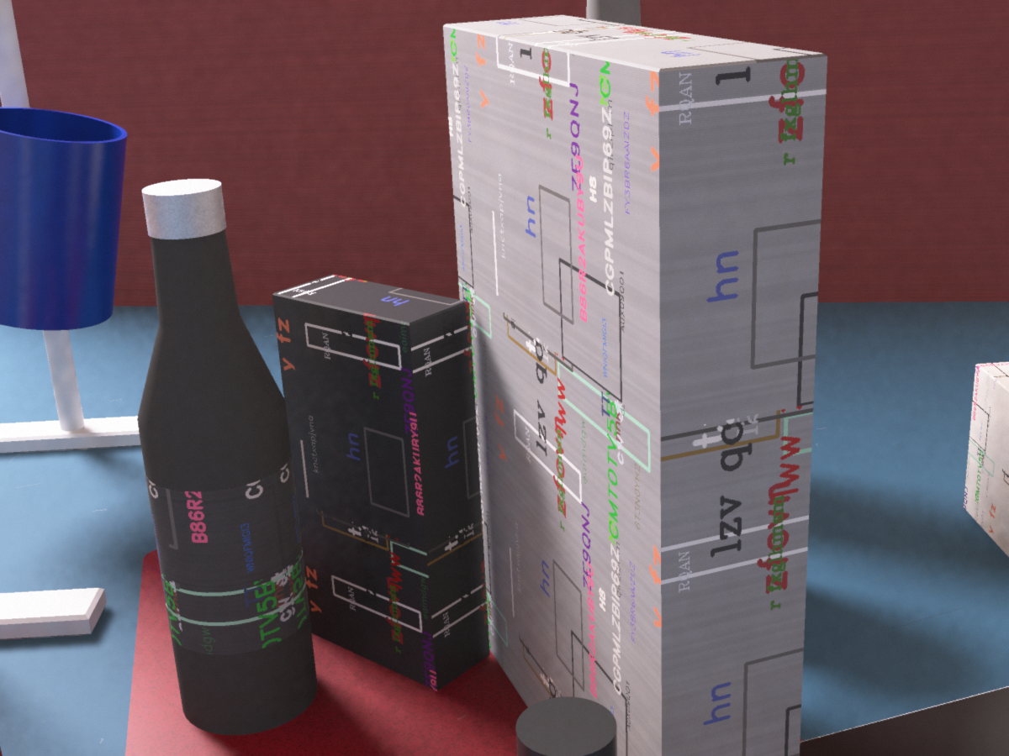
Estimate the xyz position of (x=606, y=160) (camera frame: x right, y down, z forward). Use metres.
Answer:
(0.031, -0.065, 0.381)

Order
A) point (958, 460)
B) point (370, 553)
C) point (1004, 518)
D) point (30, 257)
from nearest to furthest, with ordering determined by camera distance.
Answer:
1. point (370, 553)
2. point (1004, 518)
3. point (30, 257)
4. point (958, 460)

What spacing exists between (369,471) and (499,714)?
119mm

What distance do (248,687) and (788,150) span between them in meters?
0.323

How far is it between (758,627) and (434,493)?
0.172 meters

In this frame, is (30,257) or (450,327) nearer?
(450,327)

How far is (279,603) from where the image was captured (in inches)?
21.01

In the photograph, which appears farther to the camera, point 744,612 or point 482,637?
point 482,637

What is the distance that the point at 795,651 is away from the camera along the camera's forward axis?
16.61 inches

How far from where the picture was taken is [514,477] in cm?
51.8

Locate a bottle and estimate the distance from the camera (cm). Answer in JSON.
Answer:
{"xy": [220, 483], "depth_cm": 50.4}

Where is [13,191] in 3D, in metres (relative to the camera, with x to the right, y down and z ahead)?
(-0.269, -0.102, 0.697)

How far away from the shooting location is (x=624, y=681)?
437mm

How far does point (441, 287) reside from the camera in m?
1.133

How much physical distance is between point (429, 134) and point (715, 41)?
0.706 m

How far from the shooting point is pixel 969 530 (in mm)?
692

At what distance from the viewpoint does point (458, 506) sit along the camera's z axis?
0.554m

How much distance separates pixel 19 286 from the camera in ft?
2.347
